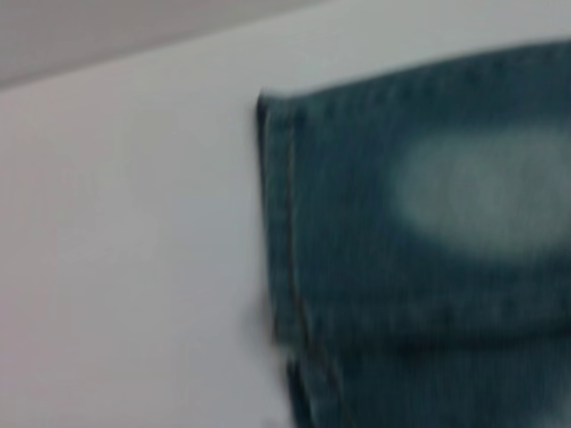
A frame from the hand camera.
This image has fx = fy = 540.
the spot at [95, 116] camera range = 0.37 meters.
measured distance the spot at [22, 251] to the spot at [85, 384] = 0.09 meters.
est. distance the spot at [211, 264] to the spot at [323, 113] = 0.12 meters.
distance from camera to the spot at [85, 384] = 0.28 meters.
